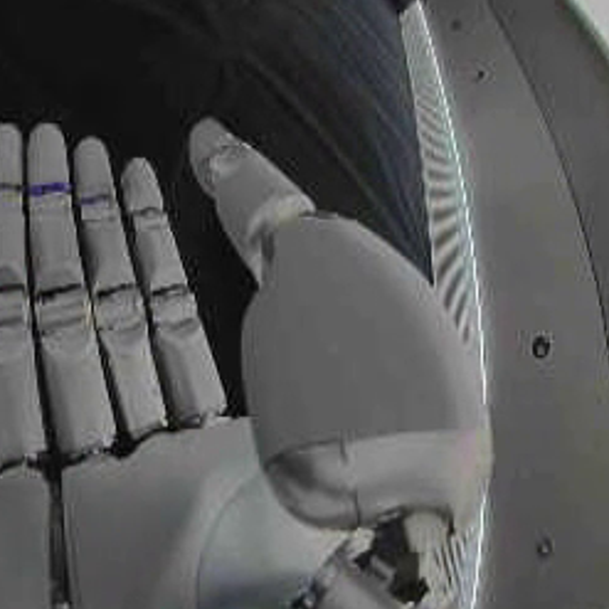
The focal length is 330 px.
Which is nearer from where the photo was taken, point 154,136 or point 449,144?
point 154,136

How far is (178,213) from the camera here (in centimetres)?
63.0

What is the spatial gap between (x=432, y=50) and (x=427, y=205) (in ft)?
3.084

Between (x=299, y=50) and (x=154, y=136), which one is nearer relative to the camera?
(x=154, y=136)

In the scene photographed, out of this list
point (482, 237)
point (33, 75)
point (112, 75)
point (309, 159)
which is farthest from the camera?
point (482, 237)

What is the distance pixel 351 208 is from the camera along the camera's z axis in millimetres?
1120

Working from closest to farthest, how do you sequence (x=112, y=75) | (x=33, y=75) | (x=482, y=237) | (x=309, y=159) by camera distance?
(x=33, y=75) < (x=112, y=75) < (x=309, y=159) < (x=482, y=237)

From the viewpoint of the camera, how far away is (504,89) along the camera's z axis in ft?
4.864

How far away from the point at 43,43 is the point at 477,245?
1.715 metres

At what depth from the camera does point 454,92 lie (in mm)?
1723

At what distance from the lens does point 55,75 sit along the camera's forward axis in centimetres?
44.4

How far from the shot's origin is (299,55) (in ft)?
3.403

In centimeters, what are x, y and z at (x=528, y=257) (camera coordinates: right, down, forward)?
(98.0, -11.9, 130.0)

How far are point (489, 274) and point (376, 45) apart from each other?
1122mm

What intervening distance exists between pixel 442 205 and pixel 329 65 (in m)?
0.836

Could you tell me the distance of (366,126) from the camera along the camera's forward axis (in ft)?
4.338

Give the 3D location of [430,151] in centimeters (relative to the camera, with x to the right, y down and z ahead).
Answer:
(73.2, -65.3, 175.2)

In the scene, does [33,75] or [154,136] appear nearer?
[33,75]

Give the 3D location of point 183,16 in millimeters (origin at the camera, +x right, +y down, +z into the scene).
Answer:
(-294, -598, 682)

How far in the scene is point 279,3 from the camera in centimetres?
100.3

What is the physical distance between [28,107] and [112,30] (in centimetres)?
25.4

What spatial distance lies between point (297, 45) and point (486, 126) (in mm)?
1113

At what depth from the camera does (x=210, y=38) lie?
744mm
